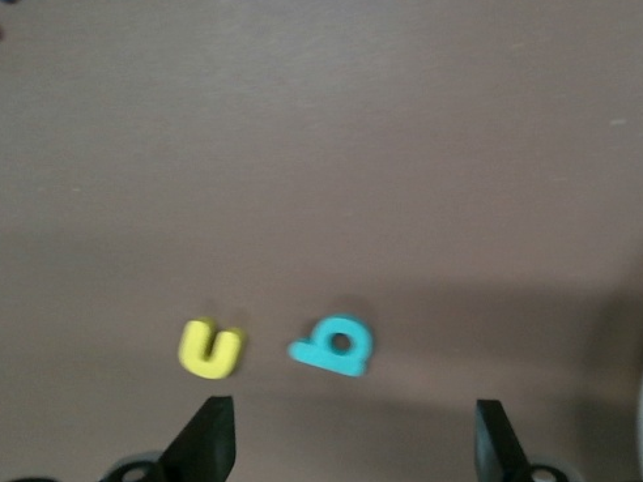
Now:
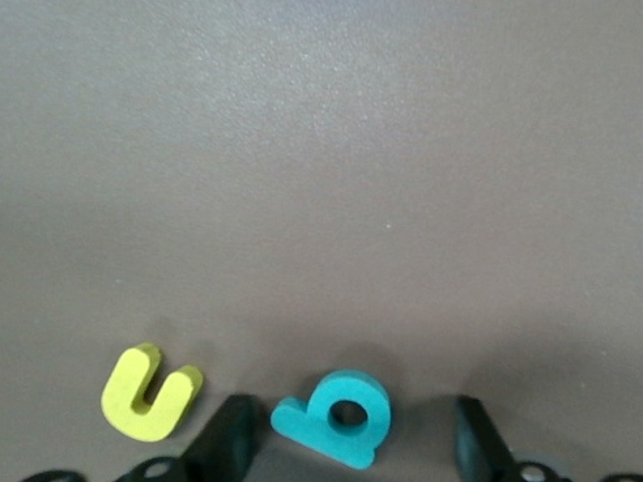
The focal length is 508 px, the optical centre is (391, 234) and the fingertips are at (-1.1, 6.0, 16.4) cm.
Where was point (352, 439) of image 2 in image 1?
[345, 357]
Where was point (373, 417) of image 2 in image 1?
[359, 342]
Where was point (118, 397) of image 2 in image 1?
[188, 353]
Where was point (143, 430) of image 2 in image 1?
[211, 372]
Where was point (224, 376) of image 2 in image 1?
[257, 330]
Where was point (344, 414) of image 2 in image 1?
[338, 342]
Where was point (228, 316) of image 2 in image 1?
[252, 291]
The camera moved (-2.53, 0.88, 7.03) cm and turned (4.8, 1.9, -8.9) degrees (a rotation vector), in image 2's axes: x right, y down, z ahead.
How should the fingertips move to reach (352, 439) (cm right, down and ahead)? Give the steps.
In image 1: (345, 357)
Lens distortion: small
Without the rotation = (345, 357) rotated by (-4.8, -1.9, 8.9) degrees = (304, 393)
Parallax in x = 304 − 352 = -48 px
Pixels from centre = 304 − 391 = -87 px
Depth = (focal length × move right − pixels from centre × move ahead) ÷ parallax = (508 × (-2.53) − (-87) × 7.03) ÷ (-48) = (-1285.24 − (-611.61)) ÷ (-48) = -673.63 ÷ (-48) = 14.0 cm
Right of the camera = (x − centre x) × depth ÷ focal length = (352 − 391) × 14.0 ÷ 508 = -1.1 cm
Down from the camera = (y − centre y) × depth ÷ focal length = (439 − 234) × 14.0 ÷ 508 = 5.6 cm
Offset = (right, down, depth) − fingertips = (-1.1, 5.6, 14.0) − (-1.1, 6.0, 16.4) = (0.0, -0.4, -2.4) cm
Is that point where the fingertips would close? yes
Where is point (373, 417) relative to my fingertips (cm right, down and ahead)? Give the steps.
In image 1: (359, 342)
Lens distortion: small
Without the rotation = (359, 342) rotated by (-4.8, -1.9, 8.9) degrees = (321, 380)
Parallax in x = 321 − 373 = -52 px
Pixels from centre = 321 − 391 = -70 px
Depth = (focal length × move right − pixels from centre × move ahead) ÷ parallax = (508 × (-2.53) − (-70) × 7.03) ÷ (-52) = (-1285.24 − (-492.1)) ÷ (-52) = -793.14 ÷ (-52) = 15.3 cm
Right of the camera = (x − centre x) × depth ÷ focal length = (373 − 391) × 15.3 ÷ 508 = -0.5 cm
Down from the camera = (y − centre y) × depth ÷ focal length = (417 − 234) × 15.3 ÷ 508 = 5.5 cm
Offset = (right, down, depth) − fingertips = (-0.5, 5.5, 15.3) − (-1.1, 6.0, 16.4) = (0.6, -0.5, -1.1) cm
Is that point where the fingertips would close? yes
